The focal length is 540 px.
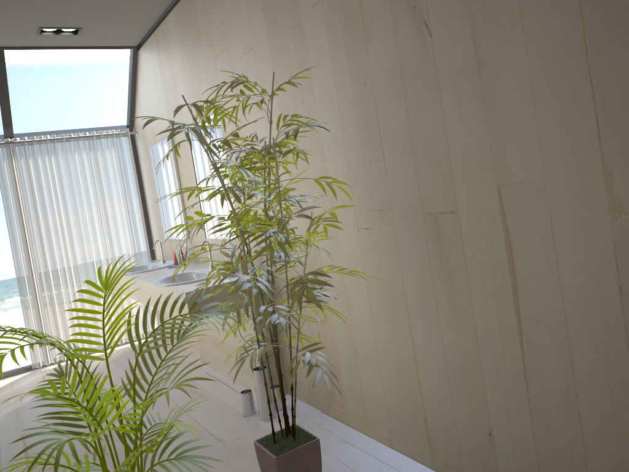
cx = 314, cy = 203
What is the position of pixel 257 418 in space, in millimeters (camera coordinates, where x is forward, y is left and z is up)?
(3105, 328, -1227)

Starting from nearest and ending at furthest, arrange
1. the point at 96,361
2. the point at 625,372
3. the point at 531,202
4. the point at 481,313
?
1. the point at 625,372
2. the point at 531,202
3. the point at 481,313
4. the point at 96,361

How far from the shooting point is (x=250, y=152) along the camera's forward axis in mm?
1920

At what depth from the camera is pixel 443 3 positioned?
1.86 m

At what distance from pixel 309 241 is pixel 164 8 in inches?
111

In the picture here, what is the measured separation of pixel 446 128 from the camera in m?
1.94

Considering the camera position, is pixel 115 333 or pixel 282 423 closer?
pixel 115 333

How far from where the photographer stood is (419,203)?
211 centimetres

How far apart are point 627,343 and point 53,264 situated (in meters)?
4.79

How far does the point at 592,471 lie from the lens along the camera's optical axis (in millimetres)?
1651

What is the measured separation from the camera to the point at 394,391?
2447 millimetres

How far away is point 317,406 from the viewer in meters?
3.09

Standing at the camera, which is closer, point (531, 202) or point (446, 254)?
point (531, 202)

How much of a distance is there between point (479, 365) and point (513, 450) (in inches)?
11.8

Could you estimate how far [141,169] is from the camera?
5503 millimetres

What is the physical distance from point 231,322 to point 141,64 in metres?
2.63

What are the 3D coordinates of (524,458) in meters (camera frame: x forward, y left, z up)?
(1.87, -0.72, -0.88)

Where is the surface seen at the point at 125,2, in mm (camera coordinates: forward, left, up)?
(3863, 1342, 1429)

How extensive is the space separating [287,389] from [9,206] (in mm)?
3124

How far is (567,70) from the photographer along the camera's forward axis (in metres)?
1.52

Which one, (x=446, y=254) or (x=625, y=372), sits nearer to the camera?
(x=625, y=372)

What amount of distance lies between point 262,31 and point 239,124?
0.65 meters

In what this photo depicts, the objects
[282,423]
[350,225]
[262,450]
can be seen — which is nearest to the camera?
[262,450]
